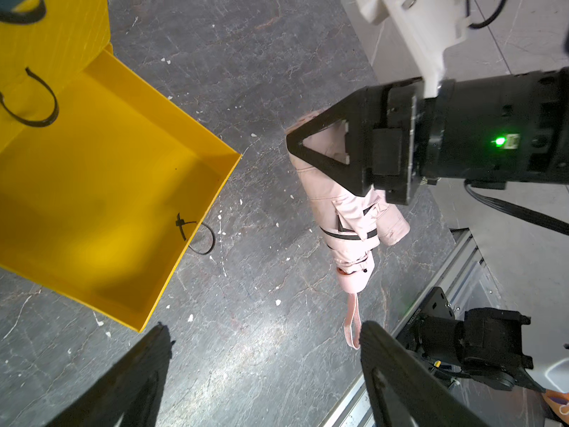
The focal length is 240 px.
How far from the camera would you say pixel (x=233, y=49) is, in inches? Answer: 14.5 in.
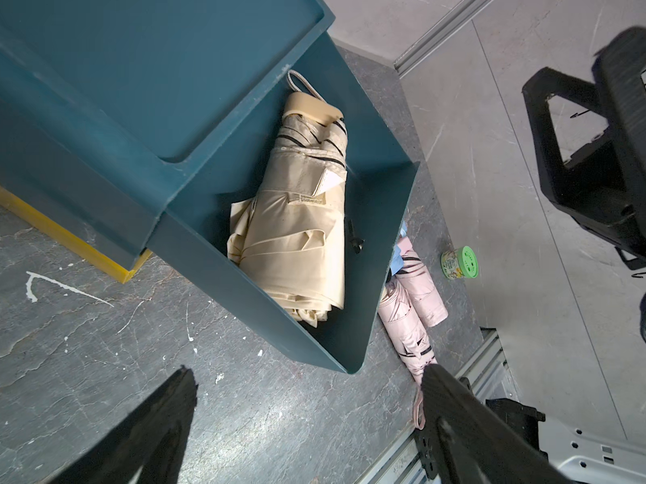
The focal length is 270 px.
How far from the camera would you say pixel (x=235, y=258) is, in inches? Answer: 6.5 in.
